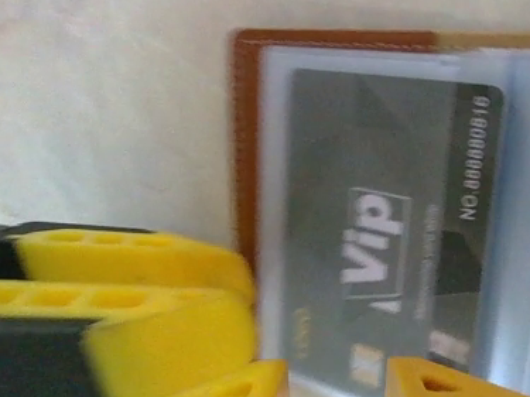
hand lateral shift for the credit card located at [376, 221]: 1.1 centimeters right
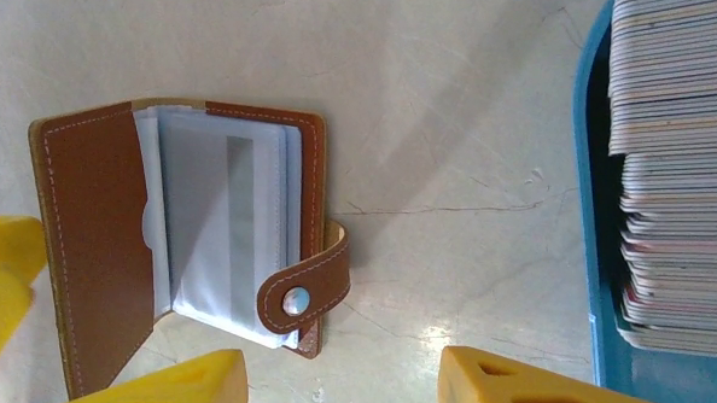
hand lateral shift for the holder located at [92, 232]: 8.7 centimeters left
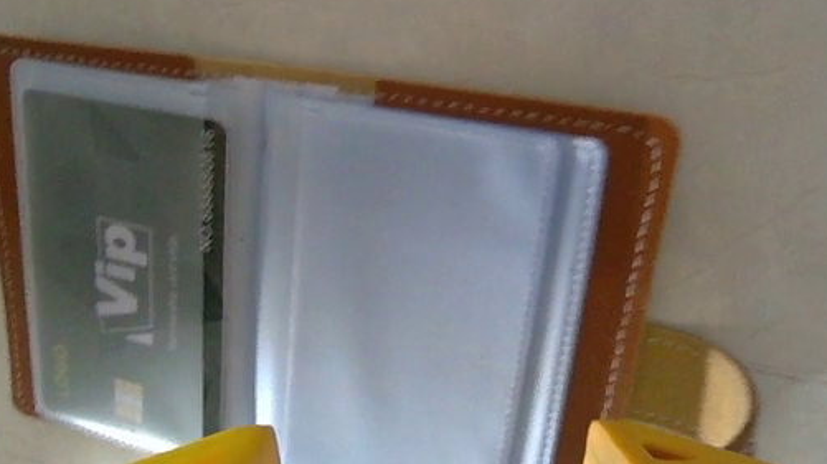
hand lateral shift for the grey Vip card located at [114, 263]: 7.4 centimeters left
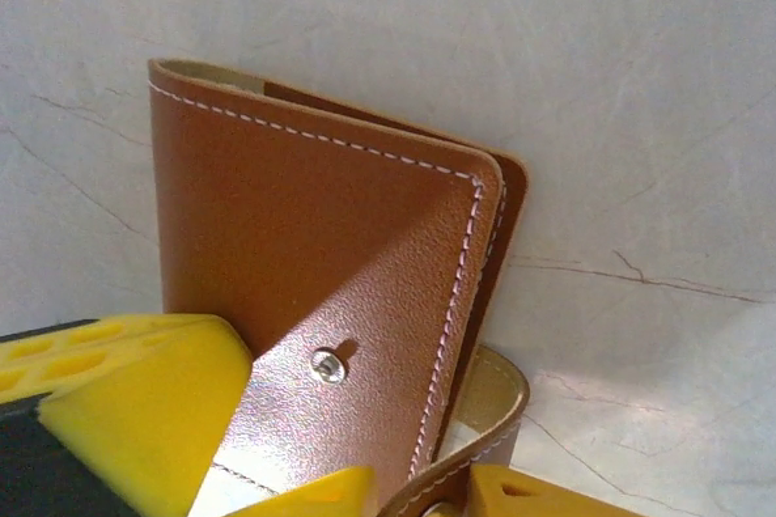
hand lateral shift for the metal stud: 1.9 centimeters left
